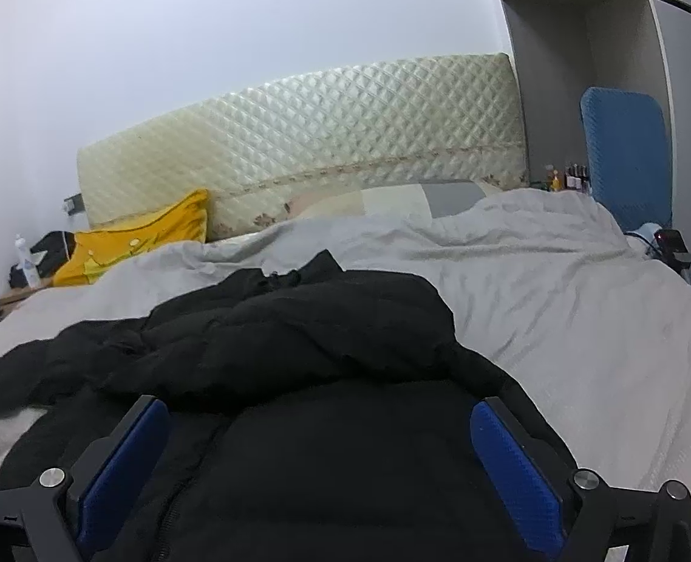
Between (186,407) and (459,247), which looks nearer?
(186,407)

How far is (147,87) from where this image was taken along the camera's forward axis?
113.0 cm

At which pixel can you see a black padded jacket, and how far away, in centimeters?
[319, 495], 19.2 centimeters

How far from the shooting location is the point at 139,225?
113.3cm

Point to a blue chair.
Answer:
(626,155)

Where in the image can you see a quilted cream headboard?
[307, 143]

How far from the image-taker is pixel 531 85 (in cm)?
106.6

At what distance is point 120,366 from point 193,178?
1.002m

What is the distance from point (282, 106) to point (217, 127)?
23.2cm

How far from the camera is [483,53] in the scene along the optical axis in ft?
3.534

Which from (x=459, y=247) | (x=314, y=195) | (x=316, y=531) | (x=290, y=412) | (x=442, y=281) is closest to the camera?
(x=316, y=531)

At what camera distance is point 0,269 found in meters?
1.116

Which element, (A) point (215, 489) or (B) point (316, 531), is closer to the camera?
(B) point (316, 531)

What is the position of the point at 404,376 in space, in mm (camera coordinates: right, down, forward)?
(55, 87, 333)

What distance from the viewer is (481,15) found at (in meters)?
1.037

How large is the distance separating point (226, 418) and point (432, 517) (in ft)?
0.674

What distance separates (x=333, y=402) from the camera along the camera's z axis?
0.305 m

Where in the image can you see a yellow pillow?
(137, 246)

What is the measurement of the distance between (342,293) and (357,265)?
35.5 centimetres

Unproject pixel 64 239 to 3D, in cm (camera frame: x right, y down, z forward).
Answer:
(-121.5, -19.2, 128.2)

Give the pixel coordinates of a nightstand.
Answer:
(22,298)

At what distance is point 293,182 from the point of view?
1188 mm
